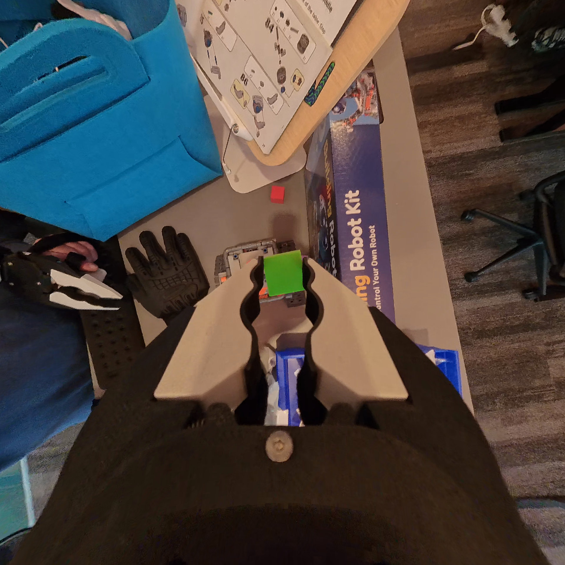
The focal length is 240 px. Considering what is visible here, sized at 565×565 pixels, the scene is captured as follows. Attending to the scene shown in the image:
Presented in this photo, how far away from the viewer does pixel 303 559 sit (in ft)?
0.120

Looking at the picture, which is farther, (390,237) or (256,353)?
(390,237)

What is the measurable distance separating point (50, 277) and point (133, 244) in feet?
0.496

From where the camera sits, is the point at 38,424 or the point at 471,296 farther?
the point at 471,296

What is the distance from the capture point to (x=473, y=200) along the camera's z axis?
1.523m

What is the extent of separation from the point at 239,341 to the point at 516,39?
2583 millimetres

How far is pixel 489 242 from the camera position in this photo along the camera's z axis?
4.953ft

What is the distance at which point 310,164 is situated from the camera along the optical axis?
40.3cm

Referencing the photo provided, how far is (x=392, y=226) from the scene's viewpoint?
1.571 feet

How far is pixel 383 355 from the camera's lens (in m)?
0.074

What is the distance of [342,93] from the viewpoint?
0.815 feet

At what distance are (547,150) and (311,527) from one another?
240.2cm

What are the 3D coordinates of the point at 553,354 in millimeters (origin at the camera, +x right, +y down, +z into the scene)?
(1690, 447, 1477)

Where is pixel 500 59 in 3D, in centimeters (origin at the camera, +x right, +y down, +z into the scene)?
(141.9, -145.4, 154.4)

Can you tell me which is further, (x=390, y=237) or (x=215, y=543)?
(x=390, y=237)

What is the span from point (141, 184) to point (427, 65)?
2105mm

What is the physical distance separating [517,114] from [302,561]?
2401mm

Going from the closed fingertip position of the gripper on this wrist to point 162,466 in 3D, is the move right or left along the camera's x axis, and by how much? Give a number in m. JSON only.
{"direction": "left", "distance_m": 0.024}

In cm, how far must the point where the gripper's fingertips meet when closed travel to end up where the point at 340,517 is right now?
12.5

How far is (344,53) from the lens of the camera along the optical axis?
229mm

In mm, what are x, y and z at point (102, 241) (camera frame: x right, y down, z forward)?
(-366, -83, 483)

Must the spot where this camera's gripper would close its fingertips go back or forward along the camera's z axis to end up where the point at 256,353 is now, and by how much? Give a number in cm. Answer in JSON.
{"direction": "back", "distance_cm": 7.7}

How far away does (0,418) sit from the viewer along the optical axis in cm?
35.0

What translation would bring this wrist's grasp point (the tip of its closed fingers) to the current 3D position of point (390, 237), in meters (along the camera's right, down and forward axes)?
(0.216, -0.076, 0.326)

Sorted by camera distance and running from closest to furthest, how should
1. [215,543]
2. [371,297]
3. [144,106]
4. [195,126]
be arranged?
[215,543] < [371,297] < [144,106] < [195,126]

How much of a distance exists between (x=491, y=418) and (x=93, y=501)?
2.129 metres

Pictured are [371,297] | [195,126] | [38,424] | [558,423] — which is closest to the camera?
[371,297]
